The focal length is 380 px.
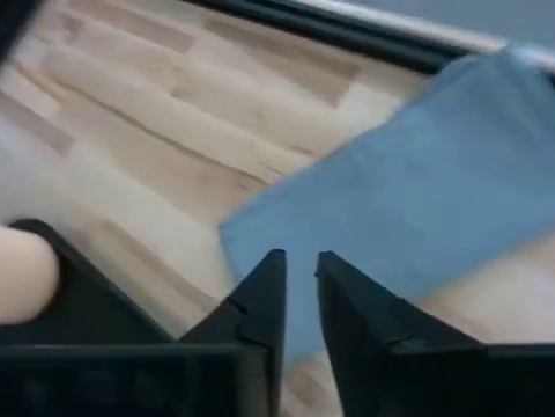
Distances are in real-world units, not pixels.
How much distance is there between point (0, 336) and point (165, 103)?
27.9 cm

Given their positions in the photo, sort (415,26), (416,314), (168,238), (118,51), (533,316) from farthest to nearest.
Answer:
(118,51) > (168,238) > (415,26) > (533,316) > (416,314)

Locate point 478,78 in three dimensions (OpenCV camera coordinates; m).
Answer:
(0.133, -0.086, 0.249)

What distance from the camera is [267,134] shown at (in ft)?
1.031

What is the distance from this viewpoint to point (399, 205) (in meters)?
0.253

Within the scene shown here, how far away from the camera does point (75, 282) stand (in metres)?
0.343

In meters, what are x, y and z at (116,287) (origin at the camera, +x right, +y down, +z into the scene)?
(-0.134, 0.066, 0.311)

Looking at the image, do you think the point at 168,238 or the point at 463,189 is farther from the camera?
the point at 168,238

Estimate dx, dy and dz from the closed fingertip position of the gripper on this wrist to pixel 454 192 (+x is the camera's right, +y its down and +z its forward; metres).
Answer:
(0.106, -0.028, 0.135)

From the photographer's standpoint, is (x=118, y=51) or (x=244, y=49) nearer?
(x=244, y=49)

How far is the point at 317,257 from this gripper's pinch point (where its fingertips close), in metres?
0.163

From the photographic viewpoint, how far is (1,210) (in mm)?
413

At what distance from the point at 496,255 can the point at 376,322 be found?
206mm

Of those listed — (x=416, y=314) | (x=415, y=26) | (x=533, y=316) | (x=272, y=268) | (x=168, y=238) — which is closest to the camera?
(x=416, y=314)

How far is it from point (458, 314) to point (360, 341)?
0.193 metres

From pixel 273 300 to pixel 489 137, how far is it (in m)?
0.230

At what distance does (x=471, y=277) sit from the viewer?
23.7 cm

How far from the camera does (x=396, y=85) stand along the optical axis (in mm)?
285

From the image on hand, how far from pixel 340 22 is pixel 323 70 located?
3.8cm

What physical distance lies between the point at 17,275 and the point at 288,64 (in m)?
0.285

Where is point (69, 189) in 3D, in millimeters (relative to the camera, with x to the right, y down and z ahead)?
(-213, -20, 382)

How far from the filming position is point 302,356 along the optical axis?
0.262 meters

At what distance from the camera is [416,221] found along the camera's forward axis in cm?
24.7

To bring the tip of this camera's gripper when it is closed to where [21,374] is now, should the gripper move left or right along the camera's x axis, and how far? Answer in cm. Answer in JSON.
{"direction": "left", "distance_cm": 3.2}

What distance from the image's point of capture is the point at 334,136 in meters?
0.292

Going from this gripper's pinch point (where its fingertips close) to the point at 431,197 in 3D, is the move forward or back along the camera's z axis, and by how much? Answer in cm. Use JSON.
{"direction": "forward", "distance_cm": 13.9}
